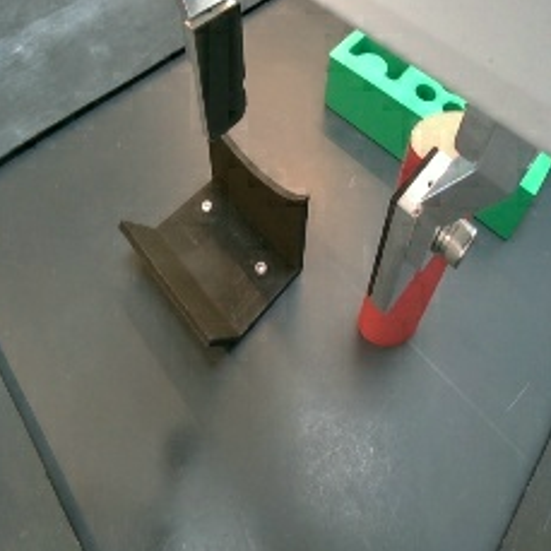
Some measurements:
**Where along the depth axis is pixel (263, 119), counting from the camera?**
Roughly 43 cm.

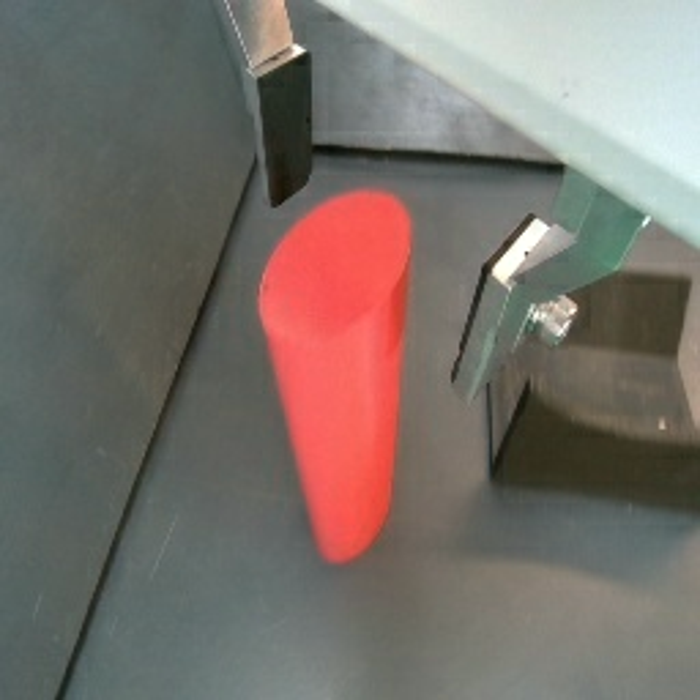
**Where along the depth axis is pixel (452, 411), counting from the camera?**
Roughly 27 cm.

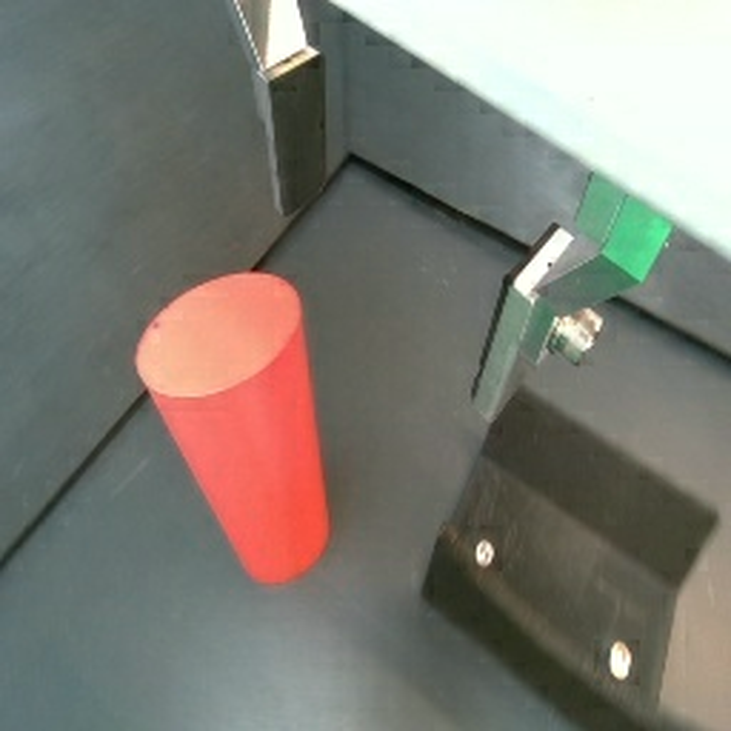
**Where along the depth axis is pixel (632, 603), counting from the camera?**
Roughly 24 cm.

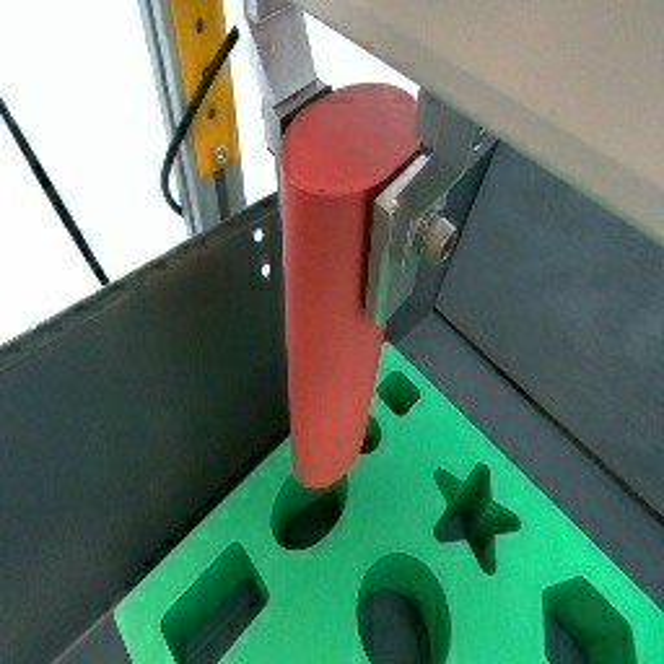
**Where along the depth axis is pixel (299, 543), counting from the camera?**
Roughly 29 cm.

